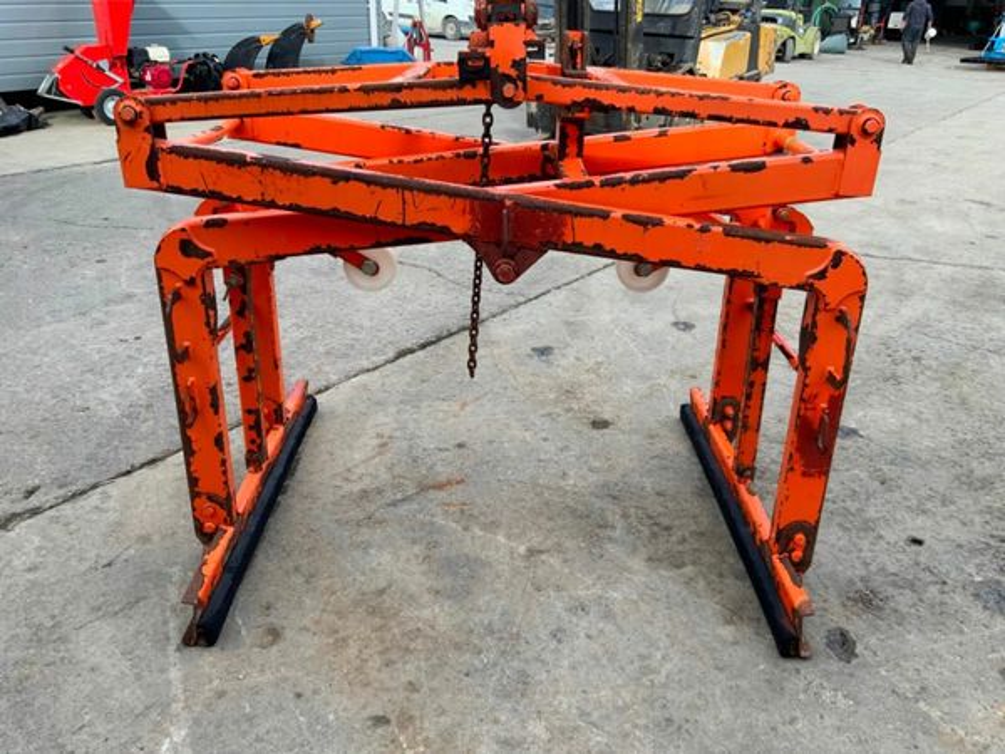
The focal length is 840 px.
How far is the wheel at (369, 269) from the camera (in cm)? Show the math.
Edges: (343, 268), (396, 268)
Actual span: about 15.4 cm
Span in pixels = 396 - 343 = 53 px
Depth = focal length * actual span / span in pixels = 840 * 15.4 / 53 = 244.1 cm
